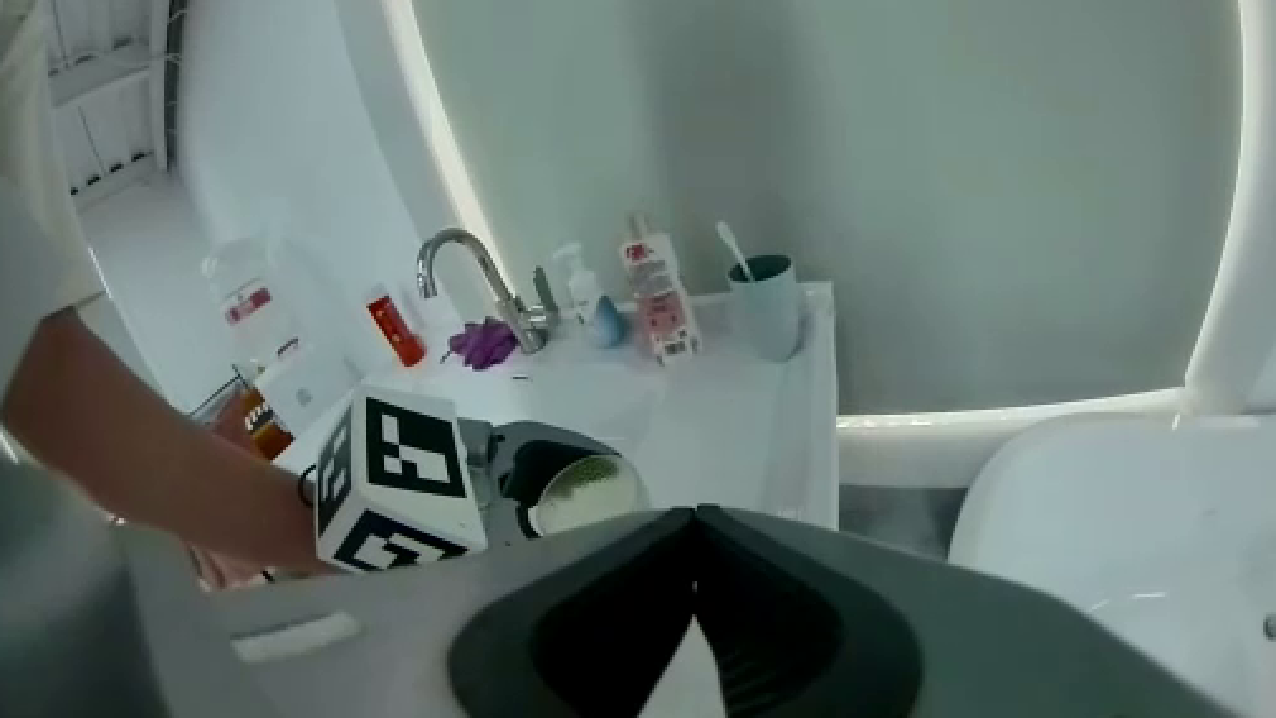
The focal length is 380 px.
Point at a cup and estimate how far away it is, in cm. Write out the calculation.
Location: (764, 307)
Endpoints: (762, 255), (771, 359)
Apparent span = √((771 - 762)² + (359 - 255)²) = 104 px
True span ≈ 13.3 cm
Depth = focal length · true span / apparent span = 380 · 13.3 / 104 = 48.6 cm
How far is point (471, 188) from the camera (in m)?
0.79
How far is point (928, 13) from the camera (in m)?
0.40
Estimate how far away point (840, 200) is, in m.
0.58
